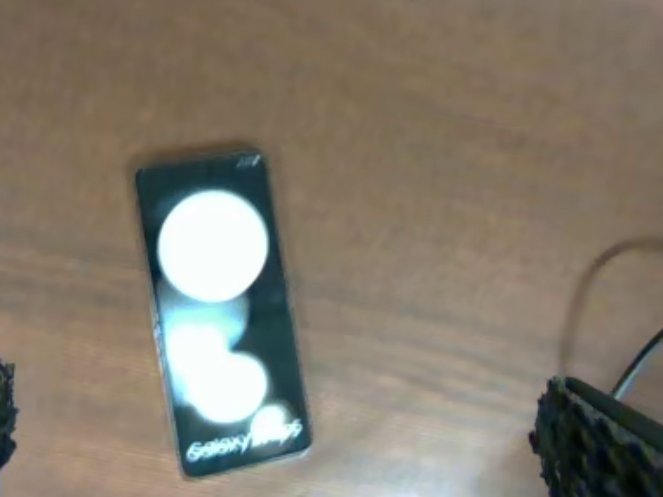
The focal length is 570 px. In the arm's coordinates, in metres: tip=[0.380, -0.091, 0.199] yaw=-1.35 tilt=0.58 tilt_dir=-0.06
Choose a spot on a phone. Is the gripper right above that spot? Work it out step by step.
Phone: at (225, 336)
Where the gripper would land: (213, 303)
Offset right in the picture ≈ 0.006 m
Offset up in the picture ≈ -0.017 m
Picture right, in the arm's axes = (cos(yaw), sin(yaw)) = (cos(-1.35), sin(-1.35)) = (0.219, -0.976)
Picture up, in the arm's axes = (-sin(yaw), cos(yaw)) = (0.976, 0.219)
Move = offset right * picture right + offset up * picture up = 0.006 * (0.219, -0.976) + (-0.017) * (0.976, 0.219) = (-0.015, -0.010) m
New position = tip + move = (0.380, -0.091) + (-0.015, -0.010) = (0.365, -0.101) m
Length of the move = sqrt((-0.015)^2 + (-0.010)^2) = 0.018 m
Lined up (within 0.02 m)? 0.018 < 0.02, so yes
